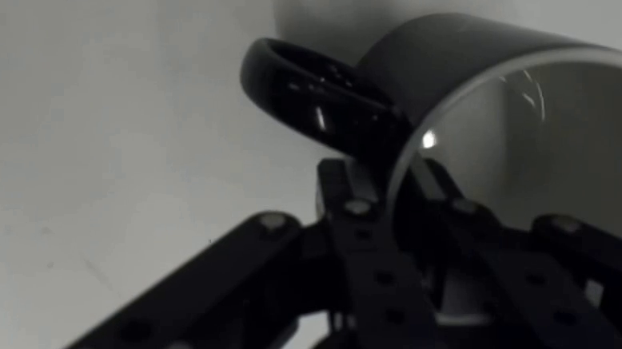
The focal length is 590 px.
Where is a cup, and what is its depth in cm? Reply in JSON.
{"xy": [561, 125], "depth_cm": 21.1}
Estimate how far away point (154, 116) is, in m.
0.238
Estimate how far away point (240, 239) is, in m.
0.116
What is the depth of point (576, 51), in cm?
13.3
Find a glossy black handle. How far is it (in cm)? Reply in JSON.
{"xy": [305, 88], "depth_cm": 14.9}
